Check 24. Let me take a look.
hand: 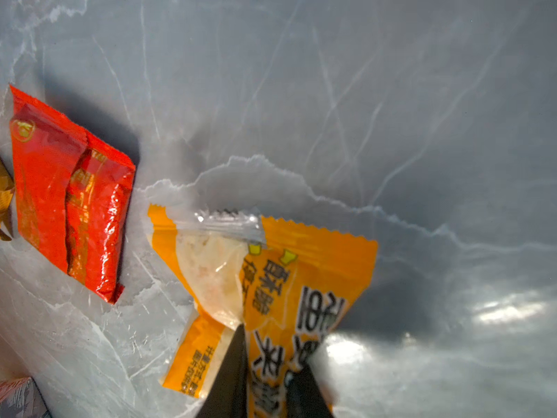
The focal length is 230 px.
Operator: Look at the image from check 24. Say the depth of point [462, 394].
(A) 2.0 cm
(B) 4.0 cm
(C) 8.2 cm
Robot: C
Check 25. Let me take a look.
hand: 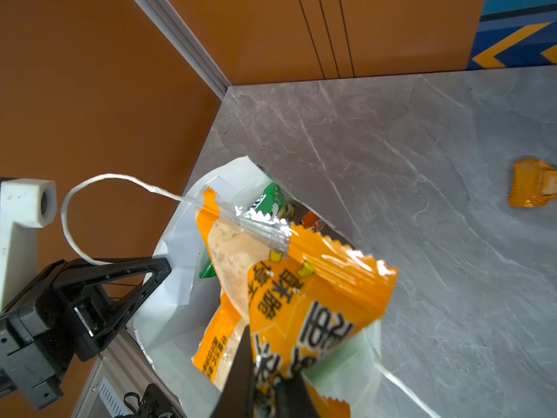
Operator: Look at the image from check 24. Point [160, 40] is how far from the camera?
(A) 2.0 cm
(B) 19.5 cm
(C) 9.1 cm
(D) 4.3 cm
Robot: C
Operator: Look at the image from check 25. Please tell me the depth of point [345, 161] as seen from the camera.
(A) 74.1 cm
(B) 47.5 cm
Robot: B
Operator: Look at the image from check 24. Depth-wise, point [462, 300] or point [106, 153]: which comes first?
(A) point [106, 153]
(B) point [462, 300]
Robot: B
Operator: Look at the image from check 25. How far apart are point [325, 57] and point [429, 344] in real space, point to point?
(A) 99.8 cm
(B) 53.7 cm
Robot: B
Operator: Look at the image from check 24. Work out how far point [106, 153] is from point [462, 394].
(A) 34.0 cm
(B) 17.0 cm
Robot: B
